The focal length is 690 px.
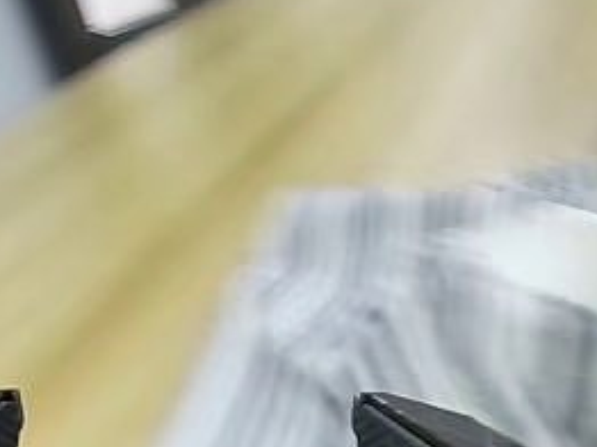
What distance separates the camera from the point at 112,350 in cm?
31.5

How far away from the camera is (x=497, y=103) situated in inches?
18.46

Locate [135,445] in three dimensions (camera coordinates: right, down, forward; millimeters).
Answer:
(-60, 81, 242)

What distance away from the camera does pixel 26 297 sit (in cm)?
39.9

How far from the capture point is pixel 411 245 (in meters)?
0.32

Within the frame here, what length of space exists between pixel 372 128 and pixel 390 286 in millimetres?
221

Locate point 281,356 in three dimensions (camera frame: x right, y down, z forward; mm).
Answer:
(-6, 52, 269)

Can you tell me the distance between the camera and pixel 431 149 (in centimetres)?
42.9

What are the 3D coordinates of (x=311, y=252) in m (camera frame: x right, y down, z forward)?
(0.006, 0.014, 0.344)

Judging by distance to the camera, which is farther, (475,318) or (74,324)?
(74,324)

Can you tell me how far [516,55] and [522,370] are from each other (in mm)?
366

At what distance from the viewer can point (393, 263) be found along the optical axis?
1.020 ft

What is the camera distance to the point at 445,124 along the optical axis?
46.4 centimetres

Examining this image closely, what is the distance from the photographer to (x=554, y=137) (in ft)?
1.29

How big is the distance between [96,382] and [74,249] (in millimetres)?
177

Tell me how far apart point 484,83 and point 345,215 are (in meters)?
0.19

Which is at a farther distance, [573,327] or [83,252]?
[83,252]

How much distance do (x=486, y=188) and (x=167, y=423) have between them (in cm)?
19.8

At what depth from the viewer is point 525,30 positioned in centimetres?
59.7

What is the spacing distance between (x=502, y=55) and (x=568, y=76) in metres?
0.09
